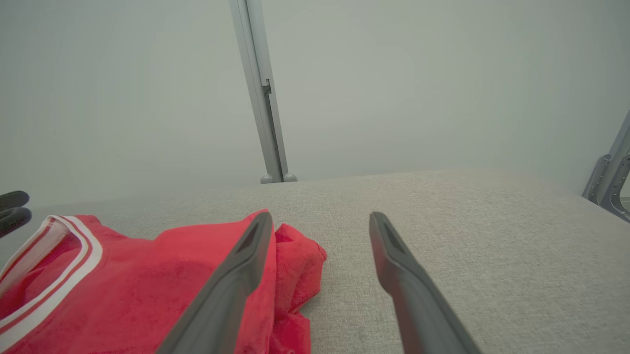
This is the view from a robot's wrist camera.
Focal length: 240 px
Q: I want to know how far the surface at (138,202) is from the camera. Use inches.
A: About 15.6 in
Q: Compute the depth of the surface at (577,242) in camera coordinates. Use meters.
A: About 0.225 m
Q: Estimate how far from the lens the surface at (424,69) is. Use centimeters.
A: About 60.0 cm
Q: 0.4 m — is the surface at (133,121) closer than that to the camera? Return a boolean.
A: False
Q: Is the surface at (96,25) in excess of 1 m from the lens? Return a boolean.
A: False
